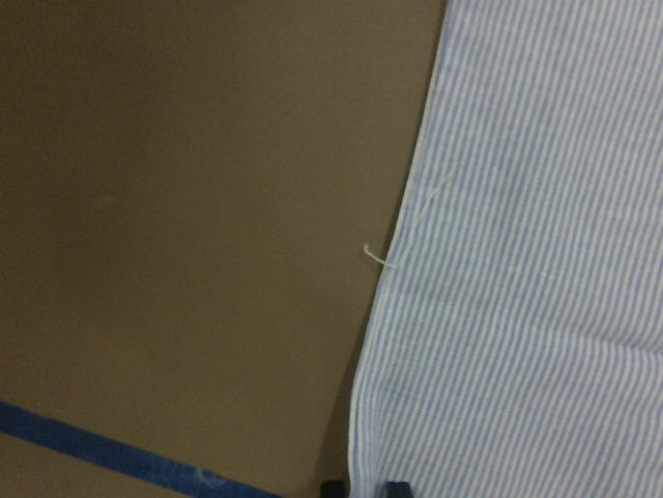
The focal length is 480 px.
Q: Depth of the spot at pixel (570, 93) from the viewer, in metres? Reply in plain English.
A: Looking through the camera, the spot at pixel (570, 93) is about 0.146m away.
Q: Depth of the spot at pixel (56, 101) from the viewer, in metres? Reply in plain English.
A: Looking through the camera, the spot at pixel (56, 101) is about 0.148m away.
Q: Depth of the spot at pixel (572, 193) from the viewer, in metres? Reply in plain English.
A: Looking through the camera, the spot at pixel (572, 193) is about 0.148m away.
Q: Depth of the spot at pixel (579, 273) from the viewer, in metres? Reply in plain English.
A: Looking through the camera, the spot at pixel (579, 273) is about 0.149m away.
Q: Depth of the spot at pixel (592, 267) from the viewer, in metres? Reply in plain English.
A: Looking through the camera, the spot at pixel (592, 267) is about 0.149m away.
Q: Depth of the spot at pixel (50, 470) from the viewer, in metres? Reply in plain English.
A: Looking through the camera, the spot at pixel (50, 470) is about 0.156m away.
